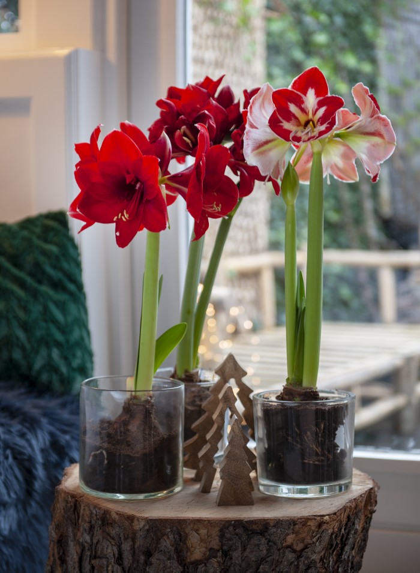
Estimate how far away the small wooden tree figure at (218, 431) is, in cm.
188.2
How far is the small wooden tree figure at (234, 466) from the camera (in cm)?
182.4
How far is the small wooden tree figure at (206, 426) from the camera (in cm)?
193.1
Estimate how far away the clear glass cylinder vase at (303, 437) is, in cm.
181.4
